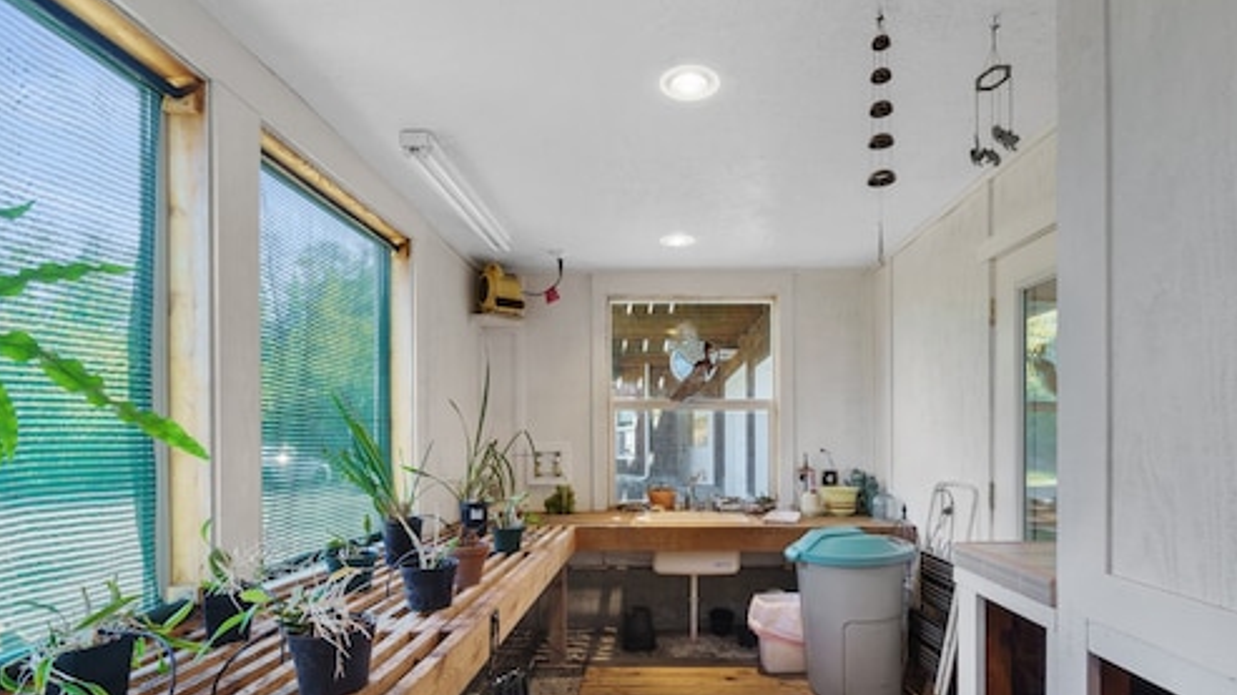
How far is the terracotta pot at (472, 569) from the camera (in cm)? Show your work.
Edge pixels: (472, 542), (472, 587)
Physical span ~ 15.6 cm
Span in the image = 587 - 542 = 45 px
Focal length ~ 590 px
Distance from the camera = focal length * physical span / span in the image = 590 * 15.6 / 45 = 204.5 cm
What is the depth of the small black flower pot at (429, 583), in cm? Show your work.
Edge pixels: (418, 561), (419, 614)
Physical span ~ 15.6 cm
Span in the image = sqrt((419 - 418)**2 + (614 - 561)**2) = 53 px
Distance from the camera = focal length * physical span / span in the image = 590 * 15.6 / 53 = 173.7 cm
